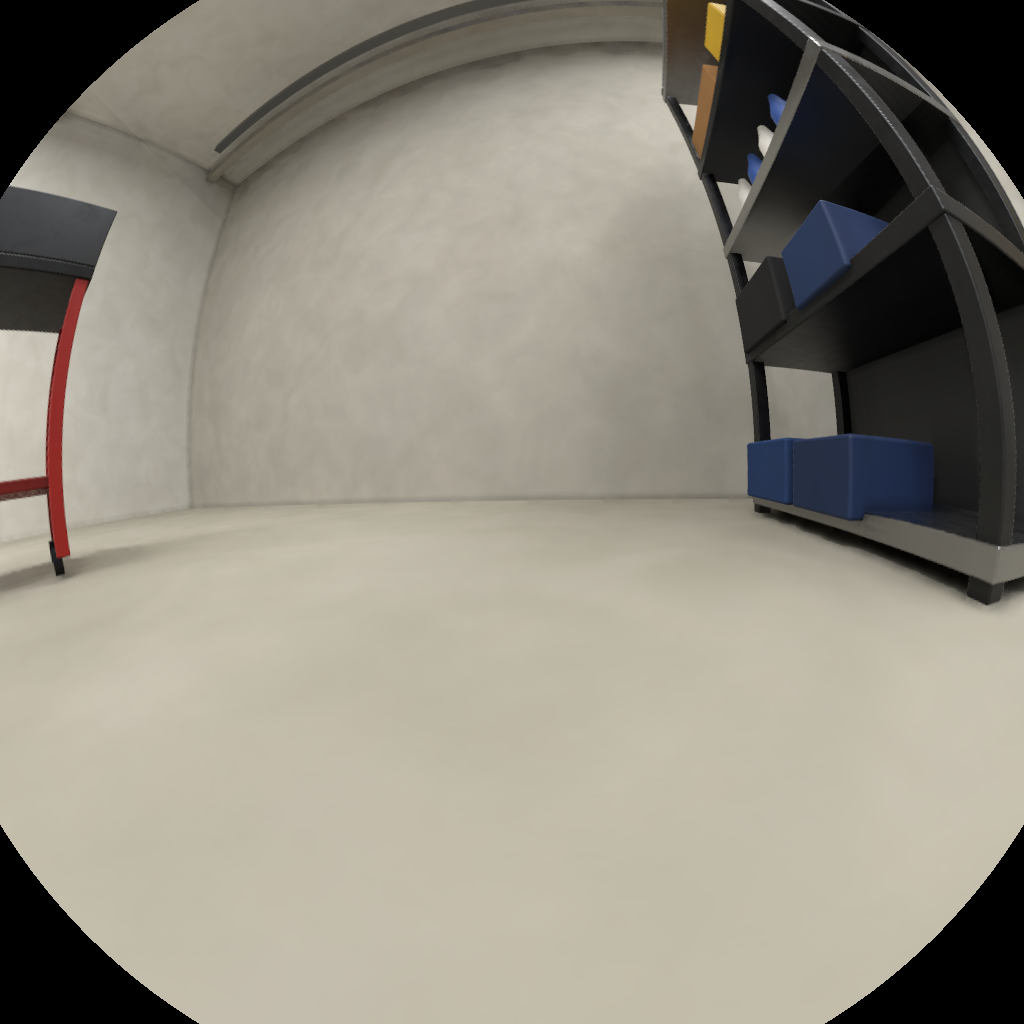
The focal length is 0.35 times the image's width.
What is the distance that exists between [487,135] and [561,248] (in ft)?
4.292

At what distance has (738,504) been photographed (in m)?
1.317

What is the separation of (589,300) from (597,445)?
2.517ft

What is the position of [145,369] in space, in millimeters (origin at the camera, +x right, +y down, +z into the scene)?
(-3587, -1395, 2021)

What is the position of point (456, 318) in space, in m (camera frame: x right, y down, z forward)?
(-0.309, -1.076, 1.800)

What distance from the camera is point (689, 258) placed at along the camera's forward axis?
4.676ft

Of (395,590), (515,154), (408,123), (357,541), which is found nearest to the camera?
(395,590)

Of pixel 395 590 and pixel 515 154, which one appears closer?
pixel 395 590

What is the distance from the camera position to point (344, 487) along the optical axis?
212.4 cm

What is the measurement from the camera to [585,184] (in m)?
1.486

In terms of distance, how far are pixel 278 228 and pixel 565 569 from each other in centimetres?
383.4

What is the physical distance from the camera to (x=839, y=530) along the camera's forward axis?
674 millimetres

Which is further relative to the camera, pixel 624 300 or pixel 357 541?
pixel 624 300

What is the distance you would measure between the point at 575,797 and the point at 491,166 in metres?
2.820

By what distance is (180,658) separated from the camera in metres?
0.232

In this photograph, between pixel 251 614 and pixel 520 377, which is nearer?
pixel 251 614

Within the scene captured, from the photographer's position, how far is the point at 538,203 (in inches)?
62.13

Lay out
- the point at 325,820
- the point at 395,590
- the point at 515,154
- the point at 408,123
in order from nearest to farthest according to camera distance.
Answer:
the point at 325,820 < the point at 395,590 < the point at 515,154 < the point at 408,123

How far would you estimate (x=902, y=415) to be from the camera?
0.599m

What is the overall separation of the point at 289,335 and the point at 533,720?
2.953 metres

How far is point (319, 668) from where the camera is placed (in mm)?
265

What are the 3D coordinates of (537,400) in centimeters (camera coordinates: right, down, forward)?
(12.8, -55.8, 174.8)

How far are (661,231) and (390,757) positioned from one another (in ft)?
7.471
